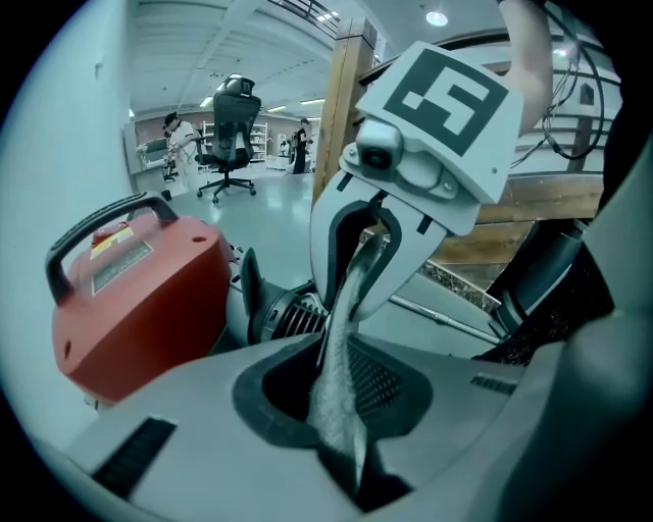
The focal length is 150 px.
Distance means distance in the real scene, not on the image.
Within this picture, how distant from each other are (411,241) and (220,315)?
160 mm

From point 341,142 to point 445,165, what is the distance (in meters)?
0.76

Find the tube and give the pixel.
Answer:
(342,357)

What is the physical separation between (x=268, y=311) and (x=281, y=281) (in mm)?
559

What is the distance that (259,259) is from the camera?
742 millimetres

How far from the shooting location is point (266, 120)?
4130 mm

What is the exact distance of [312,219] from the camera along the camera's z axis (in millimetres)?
134

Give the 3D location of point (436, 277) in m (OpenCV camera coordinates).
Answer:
(0.628, 0.103, 0.777)

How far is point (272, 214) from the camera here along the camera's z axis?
3.871 feet

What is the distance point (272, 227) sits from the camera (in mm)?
1015

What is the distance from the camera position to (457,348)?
47.1cm

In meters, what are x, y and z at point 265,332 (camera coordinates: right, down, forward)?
(-0.046, 0.056, 0.107)

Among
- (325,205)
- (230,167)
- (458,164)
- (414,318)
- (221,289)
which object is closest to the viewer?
(458,164)

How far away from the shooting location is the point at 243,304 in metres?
0.11

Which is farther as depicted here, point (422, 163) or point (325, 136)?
point (325, 136)

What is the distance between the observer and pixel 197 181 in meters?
1.64

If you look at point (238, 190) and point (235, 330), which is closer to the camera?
point (235, 330)

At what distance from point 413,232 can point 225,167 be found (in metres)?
1.76
